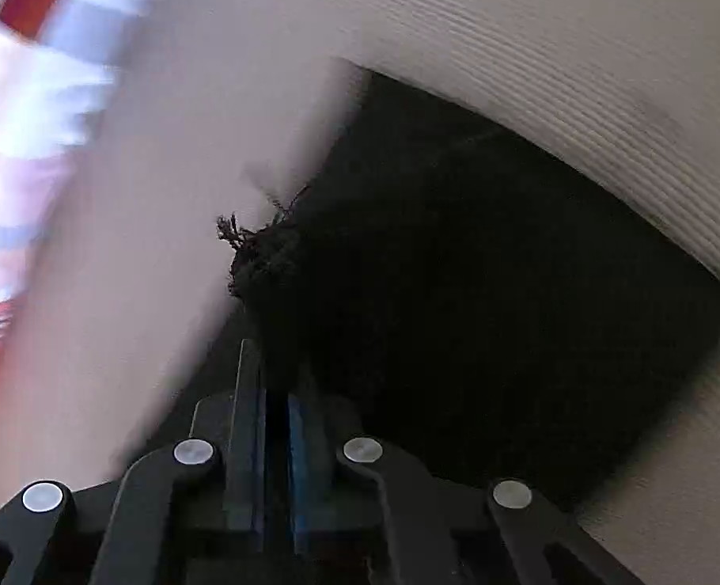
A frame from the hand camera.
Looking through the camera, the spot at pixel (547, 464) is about 129mm away.
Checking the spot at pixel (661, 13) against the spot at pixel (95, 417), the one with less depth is the spot at pixel (661, 13).
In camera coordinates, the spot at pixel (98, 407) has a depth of 315mm.
